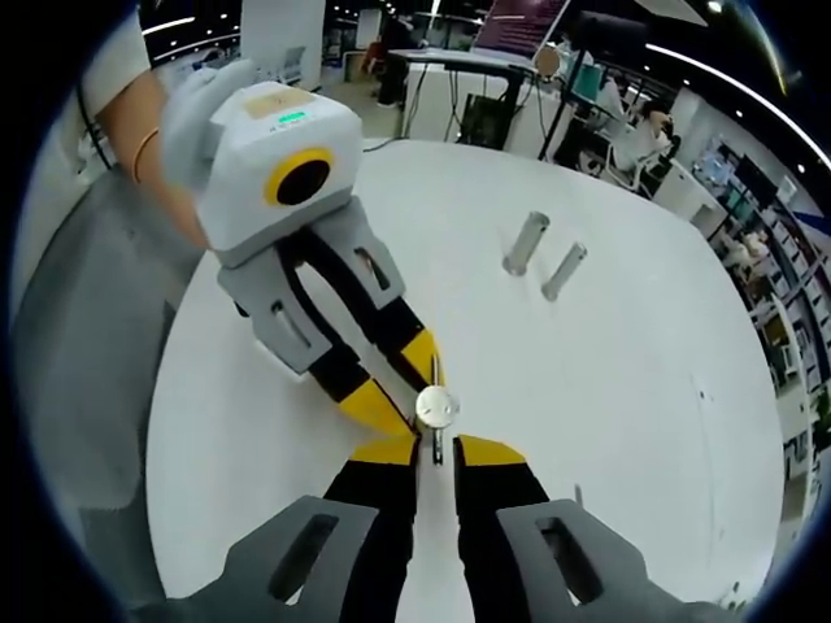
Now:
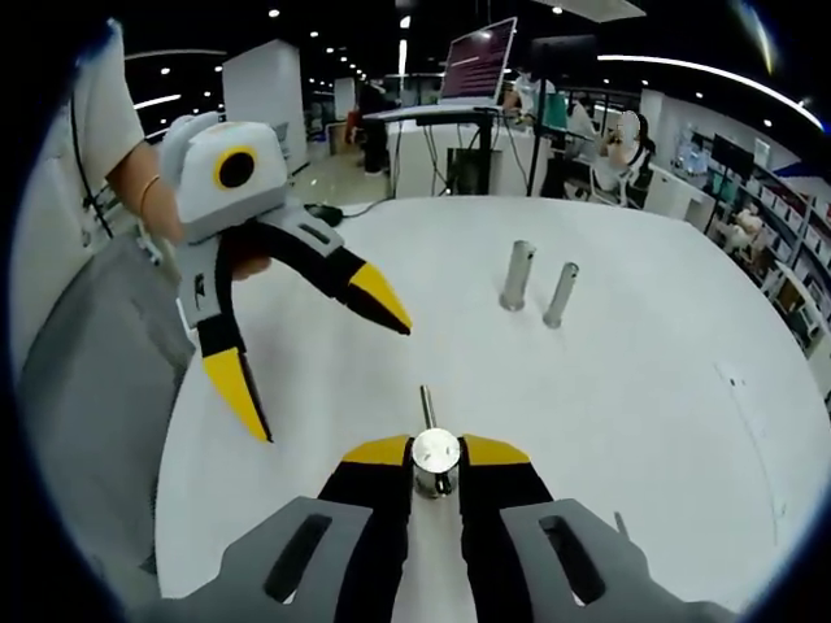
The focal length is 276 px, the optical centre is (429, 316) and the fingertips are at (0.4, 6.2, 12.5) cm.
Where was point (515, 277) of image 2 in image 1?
[524, 245]
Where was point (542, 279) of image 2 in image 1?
[547, 251]
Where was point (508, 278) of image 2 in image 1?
[516, 244]
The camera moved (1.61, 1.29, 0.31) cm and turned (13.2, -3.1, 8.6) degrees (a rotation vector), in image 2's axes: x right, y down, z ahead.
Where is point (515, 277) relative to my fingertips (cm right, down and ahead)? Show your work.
Match in image 1: (524, 245)
Lens distortion: too large to triangulate
Depth ≈ 22.9 cm
Right of the camera ≈ 7.4 cm
Down from the camera ≈ -3.3 cm
From the fingertips = (right, down, depth) - fingertips = (7.4, -3.3, 22.9) - (0.4, 6.2, 12.5) = (7.0, -9.5, 10.4) cm
Between the fingers? no
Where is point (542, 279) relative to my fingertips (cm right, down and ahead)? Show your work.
Match in image 1: (547, 251)
Lens distortion: too large to triangulate
Depth ≈ 28.8 cm
Right of the camera ≈ 12.5 cm
Down from the camera ≈ -4.1 cm
From the fingertips = (right, down, depth) - fingertips = (12.5, -4.1, 28.8) - (0.4, 6.2, 12.5) = (12.1, -10.3, 16.3) cm
Between the fingers? no
